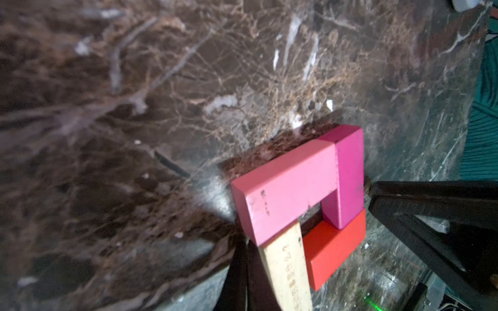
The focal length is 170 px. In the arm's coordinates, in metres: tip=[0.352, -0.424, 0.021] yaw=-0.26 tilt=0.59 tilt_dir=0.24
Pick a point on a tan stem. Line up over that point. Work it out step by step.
Tan stem: pixel (288, 269)
Going straight down, the gripper lands at: (242, 246)
Gap right in the picture ≈ 0.022 m
Gap up in the picture ≈ -0.013 m
Picture right, in the arm's axes = (cos(yaw), sin(yaw)) = (cos(-0.26), sin(-0.26)) = (0.966, -0.257)
Picture up, in the arm's axes = (-sin(yaw), cos(yaw)) = (0.257, 0.966)
Move = gap right * picture right + gap up * picture up = 0.022 * (0.966, -0.257) + (-0.013) * (0.257, 0.966) = (0.018, -0.018) m
Target = tip + move = (0.352, -0.424) + (0.018, -0.018) = (0.370, -0.442) m
Distance to move = sqrt(0.018^2 + (-0.018)^2) = 0.025 m
Lined up before the move (within 0.02 m)? 0.025 >= 0.02, so no
